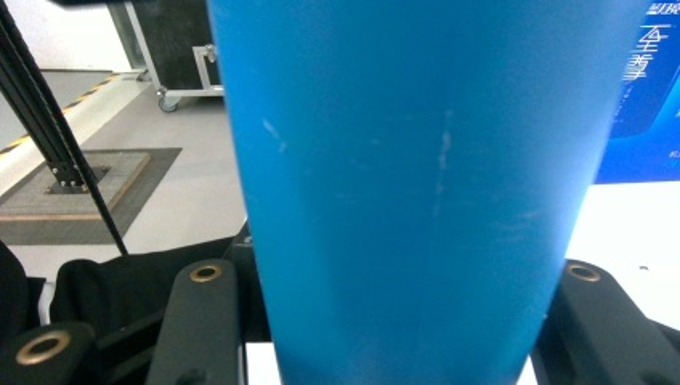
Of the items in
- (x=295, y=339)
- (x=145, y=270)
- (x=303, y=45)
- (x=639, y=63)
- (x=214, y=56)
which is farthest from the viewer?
(x=214, y=56)

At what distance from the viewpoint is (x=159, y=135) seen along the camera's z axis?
5.860 ft

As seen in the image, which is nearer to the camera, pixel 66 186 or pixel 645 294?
pixel 645 294

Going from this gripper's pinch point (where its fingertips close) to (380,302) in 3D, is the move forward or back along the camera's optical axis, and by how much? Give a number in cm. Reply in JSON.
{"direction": "back", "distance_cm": 6.0}

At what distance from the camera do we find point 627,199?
26.7cm

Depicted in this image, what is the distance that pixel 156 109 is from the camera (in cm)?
203.1

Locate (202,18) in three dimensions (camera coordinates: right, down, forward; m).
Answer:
(-0.689, -0.876, 1.747)

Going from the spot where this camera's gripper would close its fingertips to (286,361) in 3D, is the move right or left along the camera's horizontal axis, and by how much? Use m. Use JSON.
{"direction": "left", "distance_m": 0.019}

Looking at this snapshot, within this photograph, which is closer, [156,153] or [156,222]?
[156,222]

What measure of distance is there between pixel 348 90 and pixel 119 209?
5.064ft

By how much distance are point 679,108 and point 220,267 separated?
318mm

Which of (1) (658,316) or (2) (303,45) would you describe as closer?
(2) (303,45)

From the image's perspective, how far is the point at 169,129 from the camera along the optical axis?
1836mm

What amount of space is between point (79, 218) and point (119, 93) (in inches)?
51.85

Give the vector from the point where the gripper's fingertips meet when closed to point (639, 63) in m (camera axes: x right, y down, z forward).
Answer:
(0.181, -0.088, 0.107)

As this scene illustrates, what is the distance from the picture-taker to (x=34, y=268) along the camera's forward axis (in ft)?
3.585

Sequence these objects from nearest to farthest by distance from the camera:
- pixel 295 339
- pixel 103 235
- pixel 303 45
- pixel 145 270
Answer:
pixel 303 45
pixel 295 339
pixel 145 270
pixel 103 235

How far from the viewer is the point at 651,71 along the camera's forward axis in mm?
223

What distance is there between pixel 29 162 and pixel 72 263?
1.682 m

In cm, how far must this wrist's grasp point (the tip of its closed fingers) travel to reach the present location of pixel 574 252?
18.9

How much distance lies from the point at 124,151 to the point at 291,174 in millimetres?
1921

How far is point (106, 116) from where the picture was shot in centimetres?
198.2

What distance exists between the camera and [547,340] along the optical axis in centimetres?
6.9

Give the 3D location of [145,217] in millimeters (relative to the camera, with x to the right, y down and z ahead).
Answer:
(-723, 95, 1291)

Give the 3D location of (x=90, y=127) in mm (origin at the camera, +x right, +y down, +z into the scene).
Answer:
(-1352, -350, 1879)

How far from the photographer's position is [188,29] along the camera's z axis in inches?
70.20

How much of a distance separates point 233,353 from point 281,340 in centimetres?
1.2
